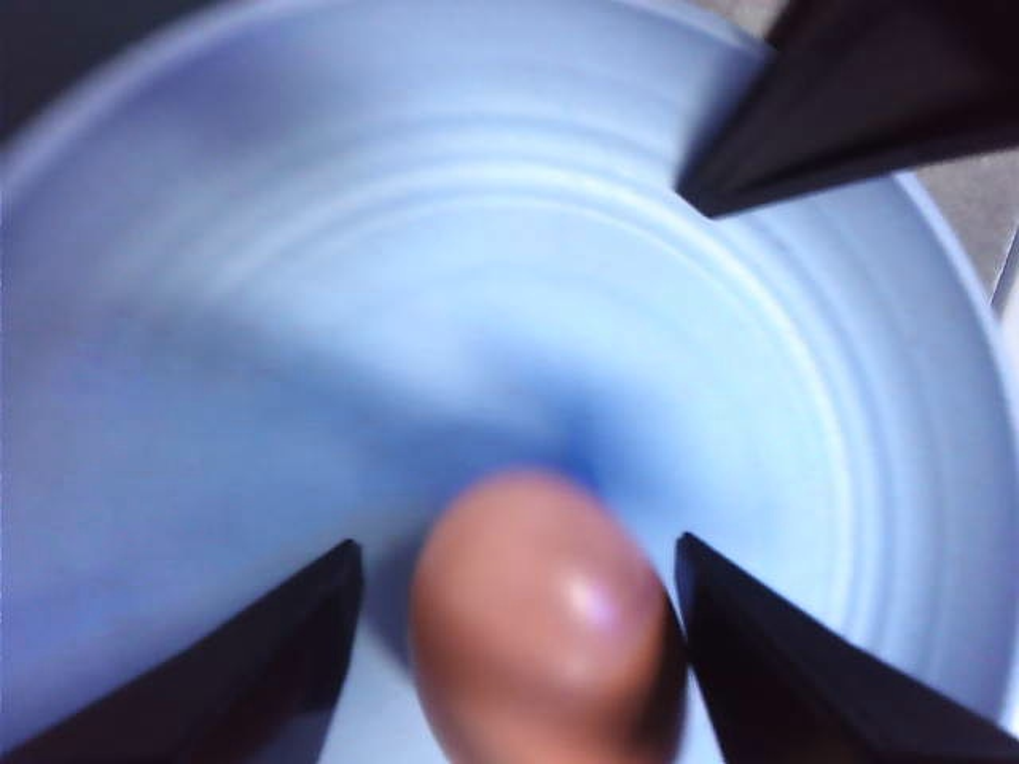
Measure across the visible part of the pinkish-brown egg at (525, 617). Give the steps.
True size ≈ 4.1 cm
Edges: (411, 617), (674, 617)
Size in the image = 674 - 411 = 263 px
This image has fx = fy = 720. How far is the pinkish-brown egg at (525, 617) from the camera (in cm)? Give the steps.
Depth = focal length · true size / size in the image = 720 · 4.1 / 263 = 11.2 cm
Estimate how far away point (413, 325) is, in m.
0.160
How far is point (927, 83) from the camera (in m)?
0.107
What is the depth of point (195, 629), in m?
0.142
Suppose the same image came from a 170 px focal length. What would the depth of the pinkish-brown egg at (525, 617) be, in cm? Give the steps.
Depth = focal length · true size / size in the image = 170 · 4.1 / 263 = 2.7 cm
